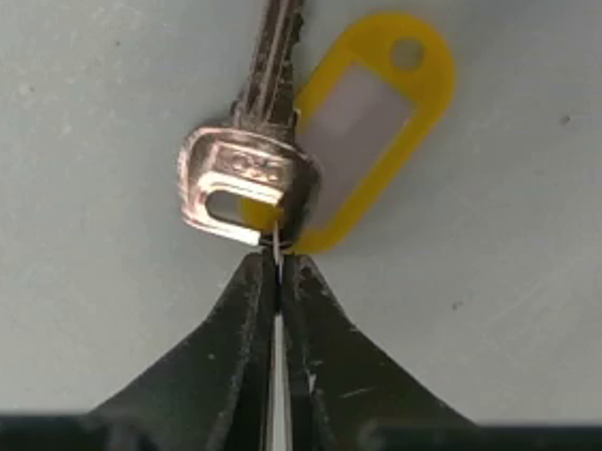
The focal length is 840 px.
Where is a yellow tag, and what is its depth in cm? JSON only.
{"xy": [383, 84], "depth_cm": 14.6}
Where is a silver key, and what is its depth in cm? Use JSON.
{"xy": [240, 159], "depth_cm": 14.7}
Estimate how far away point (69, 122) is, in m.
0.149
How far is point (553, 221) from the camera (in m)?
0.155
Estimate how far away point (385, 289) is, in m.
0.161
